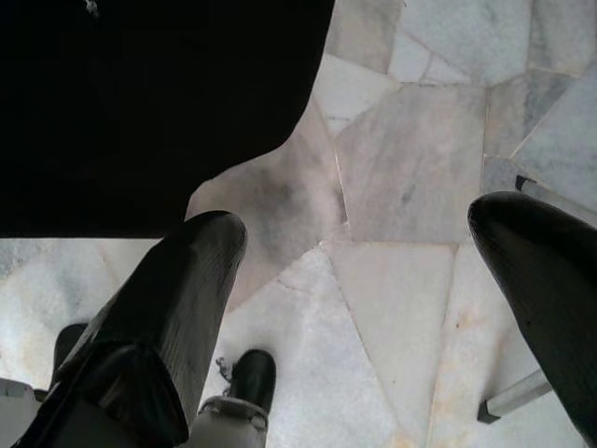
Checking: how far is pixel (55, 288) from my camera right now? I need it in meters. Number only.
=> 0.604
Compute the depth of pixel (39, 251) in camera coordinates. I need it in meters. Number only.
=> 0.612
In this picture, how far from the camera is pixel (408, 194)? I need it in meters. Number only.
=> 0.660
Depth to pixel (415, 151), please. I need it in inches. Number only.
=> 26.5
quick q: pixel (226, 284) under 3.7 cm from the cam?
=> No.
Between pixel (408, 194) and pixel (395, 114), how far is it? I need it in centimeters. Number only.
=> 15.0
